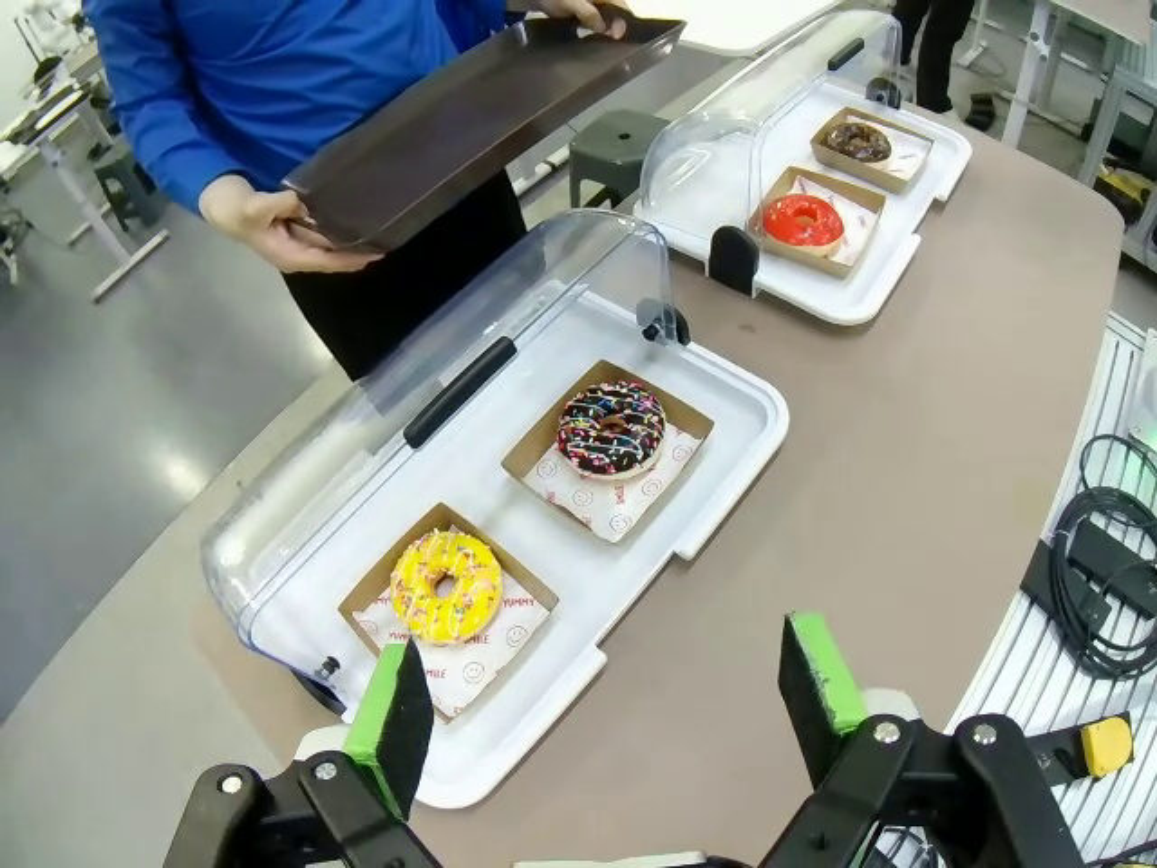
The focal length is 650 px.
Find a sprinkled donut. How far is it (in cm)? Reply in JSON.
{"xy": [611, 424], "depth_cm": 56.4}
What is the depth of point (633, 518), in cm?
54.9
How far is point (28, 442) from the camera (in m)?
2.036
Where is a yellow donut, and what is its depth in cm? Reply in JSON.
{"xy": [436, 619], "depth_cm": 49.4}
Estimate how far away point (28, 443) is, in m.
2.029
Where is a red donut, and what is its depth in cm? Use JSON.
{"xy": [801, 221], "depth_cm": 66.8}
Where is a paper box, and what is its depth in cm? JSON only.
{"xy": [906, 163], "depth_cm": 73.8}
